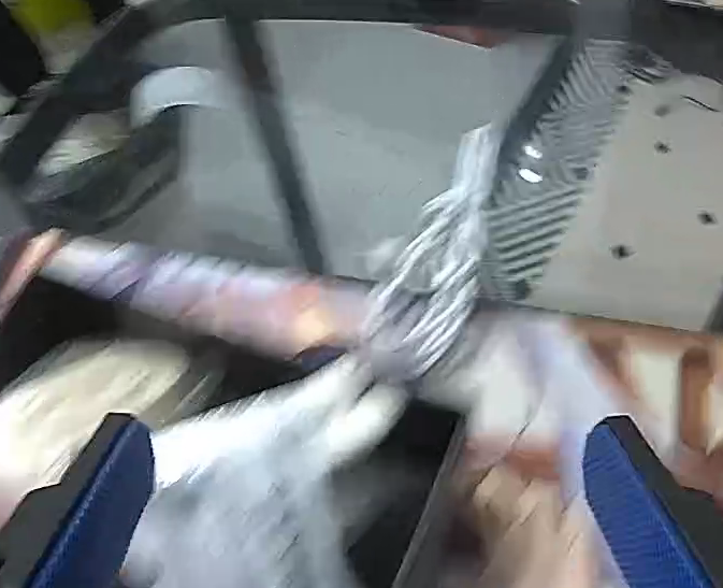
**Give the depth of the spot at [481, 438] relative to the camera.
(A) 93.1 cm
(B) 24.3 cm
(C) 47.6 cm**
(B)

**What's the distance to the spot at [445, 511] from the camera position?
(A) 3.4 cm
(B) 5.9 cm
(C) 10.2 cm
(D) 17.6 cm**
(D)

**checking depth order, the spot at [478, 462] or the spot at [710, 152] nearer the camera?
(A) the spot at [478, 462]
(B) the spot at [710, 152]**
(A)

